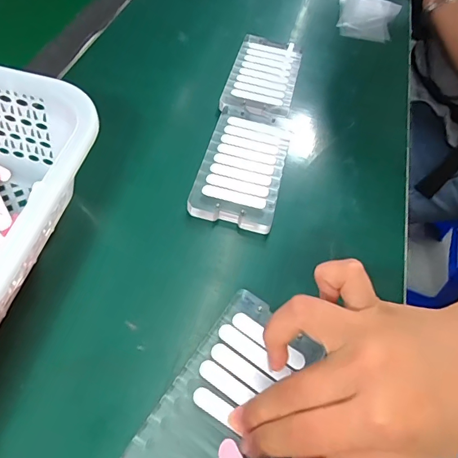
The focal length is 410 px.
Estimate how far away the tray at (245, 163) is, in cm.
35.7
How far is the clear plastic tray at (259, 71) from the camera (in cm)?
43.5
